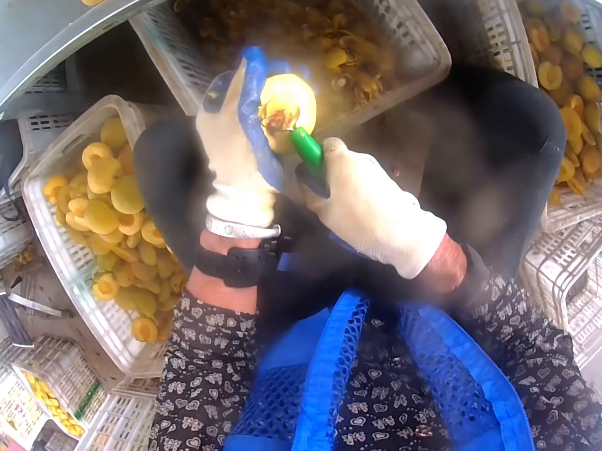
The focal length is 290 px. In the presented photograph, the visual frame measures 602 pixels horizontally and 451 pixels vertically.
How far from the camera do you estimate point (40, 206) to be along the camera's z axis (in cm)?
44.6

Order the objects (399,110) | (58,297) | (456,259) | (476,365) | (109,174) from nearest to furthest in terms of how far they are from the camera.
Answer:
(476,365)
(456,259)
(109,174)
(399,110)
(58,297)

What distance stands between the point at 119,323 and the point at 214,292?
1.800 feet

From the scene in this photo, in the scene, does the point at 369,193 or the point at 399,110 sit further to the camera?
the point at 399,110

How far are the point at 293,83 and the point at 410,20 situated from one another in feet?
0.847

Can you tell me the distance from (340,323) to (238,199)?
0.122 metres

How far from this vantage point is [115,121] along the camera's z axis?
39.0 centimetres

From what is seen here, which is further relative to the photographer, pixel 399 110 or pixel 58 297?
pixel 58 297

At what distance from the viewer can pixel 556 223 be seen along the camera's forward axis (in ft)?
1.249

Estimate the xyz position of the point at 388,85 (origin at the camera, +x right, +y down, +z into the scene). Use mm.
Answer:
(160, -258, 473)

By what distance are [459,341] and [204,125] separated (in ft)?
0.823

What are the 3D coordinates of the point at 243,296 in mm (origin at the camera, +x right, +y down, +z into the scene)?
(-52, 65, 257)

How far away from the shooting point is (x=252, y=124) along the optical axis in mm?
199

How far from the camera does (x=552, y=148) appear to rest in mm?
185

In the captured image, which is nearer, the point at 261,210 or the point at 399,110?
the point at 261,210

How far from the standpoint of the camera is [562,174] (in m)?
0.415

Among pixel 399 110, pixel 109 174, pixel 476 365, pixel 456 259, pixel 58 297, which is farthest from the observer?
pixel 58 297

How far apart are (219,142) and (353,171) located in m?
0.105

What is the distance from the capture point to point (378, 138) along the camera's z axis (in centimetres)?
61.7

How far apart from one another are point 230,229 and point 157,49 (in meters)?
0.323

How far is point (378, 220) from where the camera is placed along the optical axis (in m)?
0.209

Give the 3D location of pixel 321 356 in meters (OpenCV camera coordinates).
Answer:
(0.013, 0.086, 0.177)

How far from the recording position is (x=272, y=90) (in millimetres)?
219
